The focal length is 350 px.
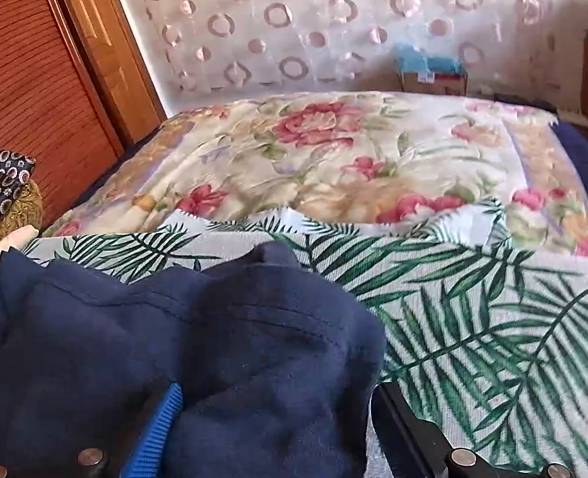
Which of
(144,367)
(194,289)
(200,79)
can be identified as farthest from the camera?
(200,79)

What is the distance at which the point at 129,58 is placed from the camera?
1756mm

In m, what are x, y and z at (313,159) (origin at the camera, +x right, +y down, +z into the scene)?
(0.046, -0.189, 0.821)

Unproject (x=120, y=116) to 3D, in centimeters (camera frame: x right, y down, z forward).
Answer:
(-62.7, -47.7, 114.3)

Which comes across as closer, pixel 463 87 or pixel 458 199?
pixel 458 199

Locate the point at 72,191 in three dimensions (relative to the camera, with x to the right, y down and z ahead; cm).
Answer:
(-70.5, -18.2, 97.4)

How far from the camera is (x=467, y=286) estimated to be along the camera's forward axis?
15.3 centimetres

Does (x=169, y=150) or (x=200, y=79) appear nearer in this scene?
(x=169, y=150)

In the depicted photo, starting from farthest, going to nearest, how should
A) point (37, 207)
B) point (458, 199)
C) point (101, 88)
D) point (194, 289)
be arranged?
point (101, 88), point (458, 199), point (37, 207), point (194, 289)

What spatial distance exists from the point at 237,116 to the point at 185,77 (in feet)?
3.513

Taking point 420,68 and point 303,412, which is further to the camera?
point 420,68

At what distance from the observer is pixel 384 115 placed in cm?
95.7

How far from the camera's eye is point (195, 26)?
1.662m

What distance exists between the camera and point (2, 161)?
0.269 meters

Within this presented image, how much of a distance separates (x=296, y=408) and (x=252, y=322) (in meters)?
0.035

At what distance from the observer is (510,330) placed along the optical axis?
0.131m

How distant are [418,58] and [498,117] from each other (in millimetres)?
736

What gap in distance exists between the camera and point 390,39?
1491mm

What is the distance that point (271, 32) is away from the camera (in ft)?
5.305

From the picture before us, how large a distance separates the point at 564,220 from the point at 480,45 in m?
1.271

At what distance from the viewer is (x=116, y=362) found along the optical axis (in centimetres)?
11.7

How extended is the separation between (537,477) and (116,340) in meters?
0.151

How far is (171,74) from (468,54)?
5.381 ft
